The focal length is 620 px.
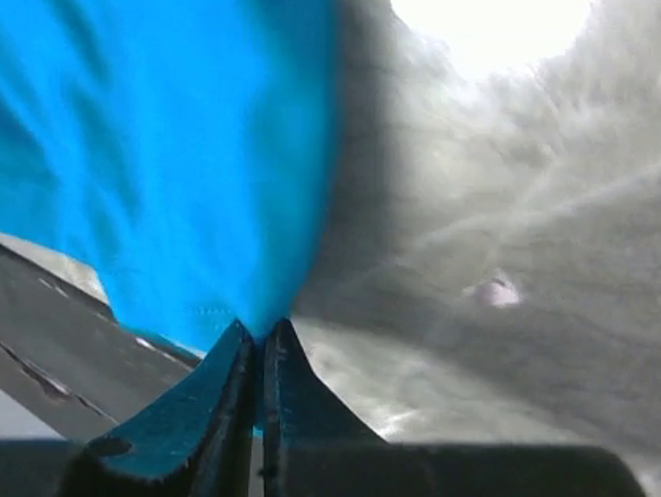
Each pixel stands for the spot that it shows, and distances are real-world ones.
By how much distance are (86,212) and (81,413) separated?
156 mm

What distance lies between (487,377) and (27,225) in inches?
5.92

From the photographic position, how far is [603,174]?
0.106 metres

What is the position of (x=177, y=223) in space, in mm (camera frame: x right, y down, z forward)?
(-40, -6, 160)

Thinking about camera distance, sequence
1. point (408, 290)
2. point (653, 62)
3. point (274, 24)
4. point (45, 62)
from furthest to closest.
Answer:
point (45, 62)
point (408, 290)
point (274, 24)
point (653, 62)

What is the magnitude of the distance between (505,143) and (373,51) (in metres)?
0.030

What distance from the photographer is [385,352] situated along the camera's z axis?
0.157 metres

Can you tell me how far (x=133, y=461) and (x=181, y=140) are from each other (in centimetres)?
9.5

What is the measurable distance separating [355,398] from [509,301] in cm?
6.2

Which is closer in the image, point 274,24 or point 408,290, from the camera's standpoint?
point 274,24

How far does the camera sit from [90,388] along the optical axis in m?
0.278

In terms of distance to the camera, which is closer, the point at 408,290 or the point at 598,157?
the point at 598,157

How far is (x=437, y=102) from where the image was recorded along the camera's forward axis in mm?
117

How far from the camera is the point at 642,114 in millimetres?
99

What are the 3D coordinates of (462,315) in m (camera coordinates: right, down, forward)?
(0.029, 0.015, 0.138)

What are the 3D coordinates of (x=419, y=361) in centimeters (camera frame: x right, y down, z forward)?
(2.1, 2.7, 15.2)

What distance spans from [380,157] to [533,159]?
3.1 cm

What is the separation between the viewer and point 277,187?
133mm

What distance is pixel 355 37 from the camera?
0.393 feet

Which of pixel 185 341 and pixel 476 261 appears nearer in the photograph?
pixel 476 261

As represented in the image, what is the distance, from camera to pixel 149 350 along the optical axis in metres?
0.231

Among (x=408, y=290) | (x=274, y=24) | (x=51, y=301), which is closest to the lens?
(x=274, y=24)

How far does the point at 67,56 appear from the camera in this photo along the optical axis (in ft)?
0.517
